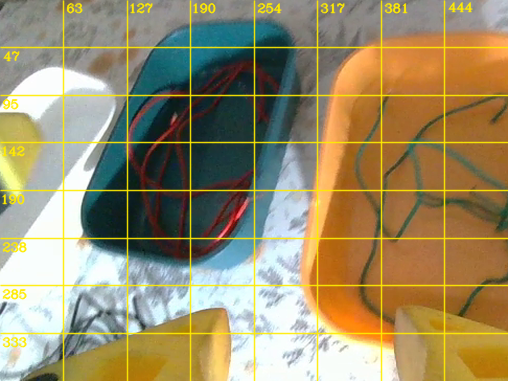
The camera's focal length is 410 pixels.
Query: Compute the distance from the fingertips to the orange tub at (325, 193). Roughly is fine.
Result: 0.22 m.
